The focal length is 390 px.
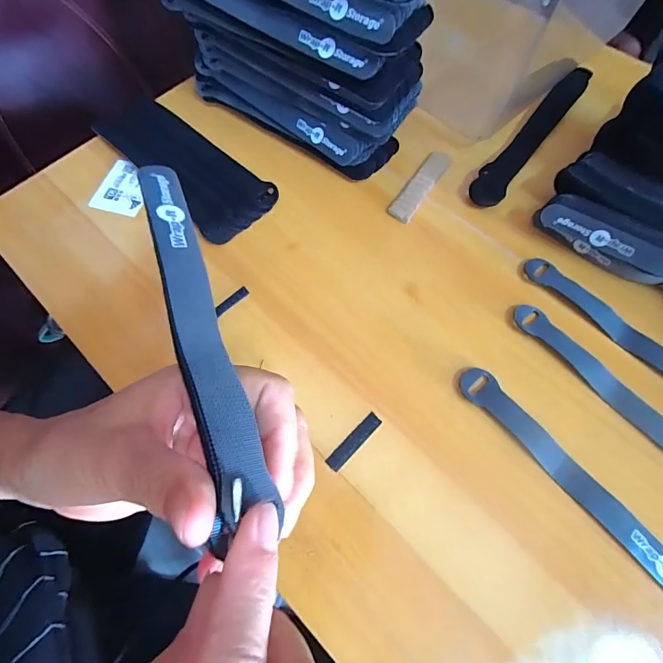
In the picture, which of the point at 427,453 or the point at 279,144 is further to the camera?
the point at 279,144

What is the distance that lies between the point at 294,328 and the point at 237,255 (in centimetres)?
8.5

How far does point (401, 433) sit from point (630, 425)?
0.163m

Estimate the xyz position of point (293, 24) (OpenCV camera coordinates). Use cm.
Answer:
(-2.8, -22.5, 29.0)

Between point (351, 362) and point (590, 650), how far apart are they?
0.215 m

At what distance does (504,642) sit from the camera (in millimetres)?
224

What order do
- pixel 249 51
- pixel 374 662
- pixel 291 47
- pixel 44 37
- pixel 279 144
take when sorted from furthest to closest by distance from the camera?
pixel 44 37, pixel 279 144, pixel 249 51, pixel 291 47, pixel 374 662

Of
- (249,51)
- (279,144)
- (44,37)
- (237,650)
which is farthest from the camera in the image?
(44,37)

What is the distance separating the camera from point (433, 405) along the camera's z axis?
0.279 metres

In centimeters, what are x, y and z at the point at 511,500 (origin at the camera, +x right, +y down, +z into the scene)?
(11.6, 10.9, 25.4)

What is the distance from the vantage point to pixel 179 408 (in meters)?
0.167

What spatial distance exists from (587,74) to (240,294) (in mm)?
418

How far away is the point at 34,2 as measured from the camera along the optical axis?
1.383ft

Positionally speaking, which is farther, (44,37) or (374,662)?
(44,37)

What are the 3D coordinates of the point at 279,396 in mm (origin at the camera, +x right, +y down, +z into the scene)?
(-22, 27, 165)

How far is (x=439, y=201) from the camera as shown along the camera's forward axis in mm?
351

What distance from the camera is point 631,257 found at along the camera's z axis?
0.297 m

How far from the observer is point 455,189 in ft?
1.173

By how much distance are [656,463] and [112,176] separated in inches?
19.66

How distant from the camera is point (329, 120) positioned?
1.152 ft

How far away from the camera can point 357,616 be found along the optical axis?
0.766ft

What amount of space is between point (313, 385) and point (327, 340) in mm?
37

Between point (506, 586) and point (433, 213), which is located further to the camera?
point (433, 213)
